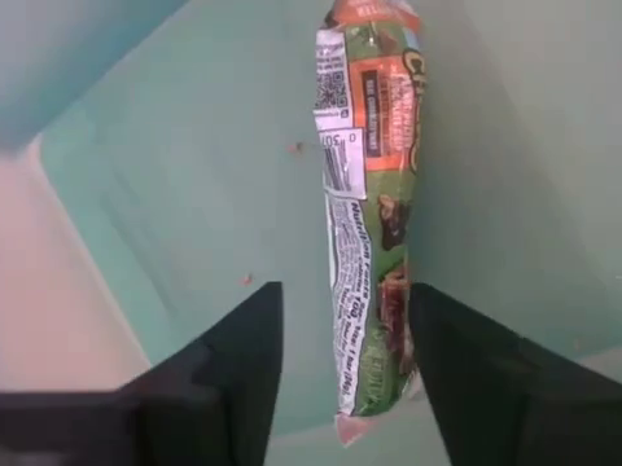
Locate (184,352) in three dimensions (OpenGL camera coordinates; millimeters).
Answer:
(-21, -19, -68)

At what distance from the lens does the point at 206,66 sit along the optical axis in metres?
0.15

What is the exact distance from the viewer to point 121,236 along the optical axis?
0.597 ft

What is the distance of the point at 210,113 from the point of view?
154mm

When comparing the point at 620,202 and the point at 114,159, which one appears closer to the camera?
the point at 620,202

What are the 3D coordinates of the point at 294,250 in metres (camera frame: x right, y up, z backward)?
(-0.006, -0.007, -0.161)

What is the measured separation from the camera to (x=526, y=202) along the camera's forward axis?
5.21 inches

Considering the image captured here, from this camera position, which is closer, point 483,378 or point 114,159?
point 483,378

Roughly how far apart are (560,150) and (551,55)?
2.8cm

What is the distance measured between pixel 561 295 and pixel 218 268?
0.412 feet

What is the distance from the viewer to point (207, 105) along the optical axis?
15.4 centimetres

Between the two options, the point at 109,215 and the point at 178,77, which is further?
the point at 109,215

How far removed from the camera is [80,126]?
17.6cm

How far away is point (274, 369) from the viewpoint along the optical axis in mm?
88

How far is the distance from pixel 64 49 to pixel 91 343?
0.433ft

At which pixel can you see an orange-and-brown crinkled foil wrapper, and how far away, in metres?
(371, 206), 0.117 metres

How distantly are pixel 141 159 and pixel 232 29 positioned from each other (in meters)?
0.06

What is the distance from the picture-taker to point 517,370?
65 millimetres
